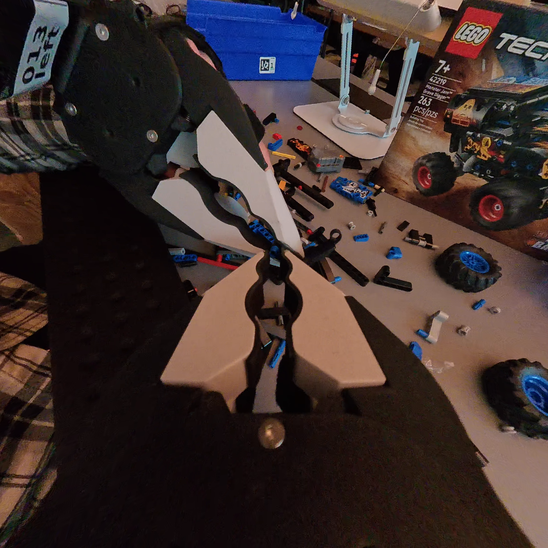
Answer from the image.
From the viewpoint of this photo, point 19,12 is 73mm away.
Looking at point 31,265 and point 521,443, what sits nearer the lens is point 521,443.
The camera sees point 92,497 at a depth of 41mm.
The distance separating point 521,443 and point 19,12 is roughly 357mm.
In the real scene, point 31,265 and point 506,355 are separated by 578mm, point to point.
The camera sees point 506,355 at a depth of 216mm.
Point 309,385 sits 71mm from the camera.
